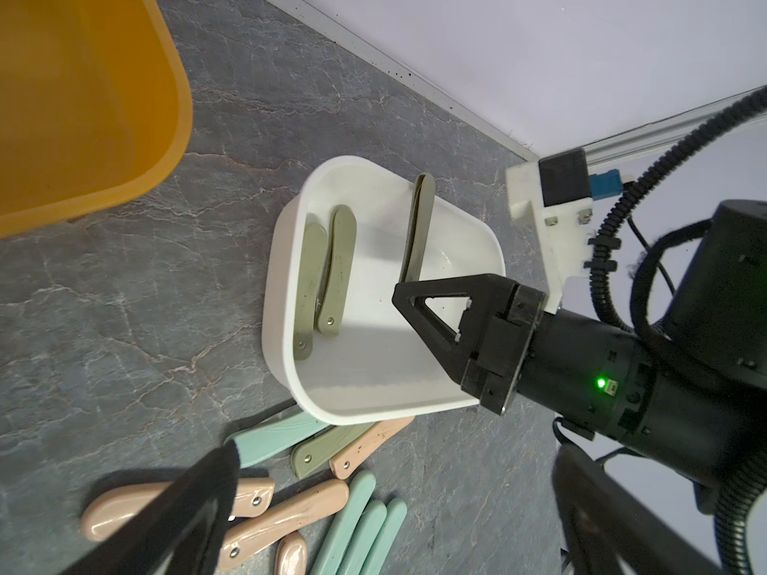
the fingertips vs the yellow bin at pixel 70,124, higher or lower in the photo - Lower.
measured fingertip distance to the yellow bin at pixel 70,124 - 22.2 centimetres.
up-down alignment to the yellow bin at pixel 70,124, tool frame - Up: 8.1 centimetres.
